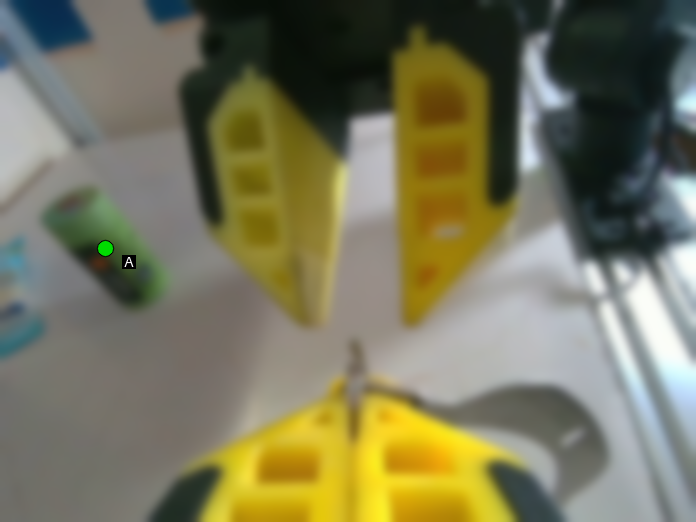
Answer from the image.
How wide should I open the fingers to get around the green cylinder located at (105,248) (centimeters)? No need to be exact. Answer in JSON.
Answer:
{"answer_cm": 5}
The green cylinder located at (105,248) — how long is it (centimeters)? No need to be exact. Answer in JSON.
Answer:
{"answer_cm": 12}
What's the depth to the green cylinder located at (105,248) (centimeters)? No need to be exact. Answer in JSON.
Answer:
{"answer_cm": 34}
